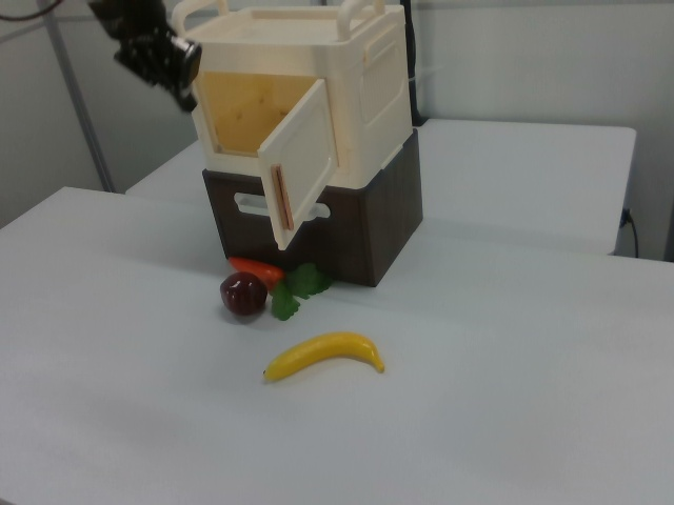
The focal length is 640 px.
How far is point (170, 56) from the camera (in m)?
0.755
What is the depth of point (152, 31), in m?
0.729
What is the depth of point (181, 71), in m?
0.764
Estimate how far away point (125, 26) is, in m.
0.708
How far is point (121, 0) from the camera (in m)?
0.689
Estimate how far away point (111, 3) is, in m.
0.693
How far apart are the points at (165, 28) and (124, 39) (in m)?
0.047
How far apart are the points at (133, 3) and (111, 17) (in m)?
0.030
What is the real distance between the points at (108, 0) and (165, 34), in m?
0.068
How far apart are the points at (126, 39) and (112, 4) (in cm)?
4.1
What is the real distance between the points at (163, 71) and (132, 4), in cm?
9.3
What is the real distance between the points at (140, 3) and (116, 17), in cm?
3.0
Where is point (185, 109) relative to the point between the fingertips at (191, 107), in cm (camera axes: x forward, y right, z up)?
-1.1, -0.4, -0.5
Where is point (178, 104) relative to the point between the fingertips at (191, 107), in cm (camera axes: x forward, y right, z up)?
-1.4, -1.3, 0.1
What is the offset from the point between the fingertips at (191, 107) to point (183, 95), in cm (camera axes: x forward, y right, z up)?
-2.8, -0.3, 1.0
